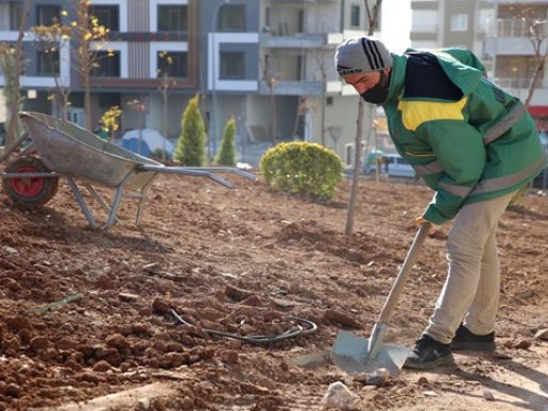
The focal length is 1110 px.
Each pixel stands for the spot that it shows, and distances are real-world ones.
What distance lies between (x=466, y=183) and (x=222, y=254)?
2767 mm

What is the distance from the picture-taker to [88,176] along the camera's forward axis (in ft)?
26.3

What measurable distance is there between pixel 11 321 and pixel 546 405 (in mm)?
2480

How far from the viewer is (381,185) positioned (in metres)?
19.7

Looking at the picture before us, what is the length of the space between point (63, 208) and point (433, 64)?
13.3 ft

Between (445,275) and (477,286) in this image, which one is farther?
(445,275)

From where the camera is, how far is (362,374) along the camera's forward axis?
5440 millimetres

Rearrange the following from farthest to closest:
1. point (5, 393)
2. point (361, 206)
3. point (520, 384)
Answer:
1. point (361, 206)
2. point (520, 384)
3. point (5, 393)

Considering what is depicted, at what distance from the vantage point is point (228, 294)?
21.5ft

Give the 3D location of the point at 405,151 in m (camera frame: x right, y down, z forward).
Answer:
(0.68, -0.28, 5.75)

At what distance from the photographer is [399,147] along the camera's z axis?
575 centimetres

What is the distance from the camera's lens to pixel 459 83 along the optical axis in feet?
17.7

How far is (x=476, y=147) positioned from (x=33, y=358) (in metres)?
2.35

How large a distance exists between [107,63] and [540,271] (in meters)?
45.5

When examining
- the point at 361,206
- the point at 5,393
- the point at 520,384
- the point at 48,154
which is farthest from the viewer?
the point at 361,206

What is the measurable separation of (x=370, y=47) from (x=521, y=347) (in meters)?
2.08

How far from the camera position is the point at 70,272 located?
6384 millimetres

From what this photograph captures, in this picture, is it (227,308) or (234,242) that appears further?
(234,242)

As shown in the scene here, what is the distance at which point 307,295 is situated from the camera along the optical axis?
6.92 metres

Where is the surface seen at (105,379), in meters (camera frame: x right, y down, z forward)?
(-0.71, 0.74, 4.69)

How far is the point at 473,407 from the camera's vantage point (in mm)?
4965

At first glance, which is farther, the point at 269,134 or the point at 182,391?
the point at 269,134

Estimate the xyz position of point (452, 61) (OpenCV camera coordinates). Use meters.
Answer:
(0.89, -0.72, 5.54)
